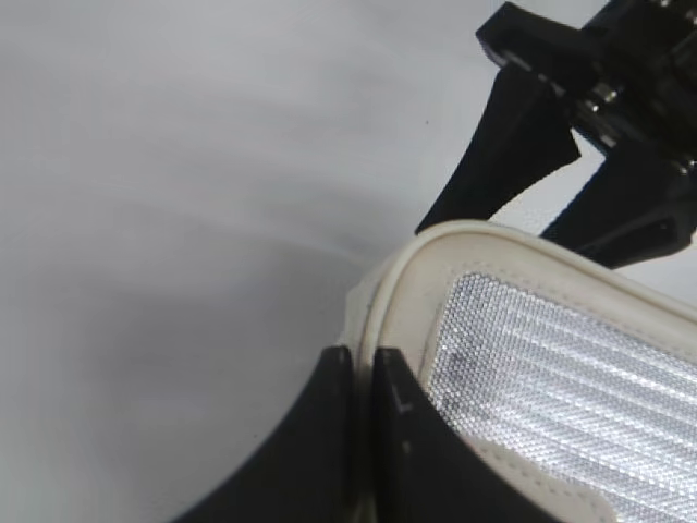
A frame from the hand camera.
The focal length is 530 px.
Input: From where this photo was taken, how far away is pixel <390, 83>?
(1) 31.7 centimetres (2) 59.2 centimetres (3) 110.5 centimetres (4) 16.9 centimetres
Output: 1
Input: camera to pixel <20, 165> distance pls
(1) 26.0 centimetres (2) 16.2 centimetres (3) 10.2 centimetres
Output: 1
Input: At what distance from the camera does pixel <375, 185> appear?
(1) 9.2 centimetres (2) 16.3 centimetres (3) 5.2 centimetres (4) 28.8 centimetres
Output: 4
Input: How far from the camera would you say pixel <38, 377> is?
(1) 22.6 centimetres (2) 41.2 centimetres
Output: 1
Input: Which lies at a shorter distance from the camera: pixel <406, 61> or pixel <377, 247>?
(1) pixel <406, 61> (2) pixel <377, 247>
Output: 2
Input: How far back from the lens is pixel <319, 90>?
(1) 30.5 centimetres (2) 62.1 centimetres
Output: 1
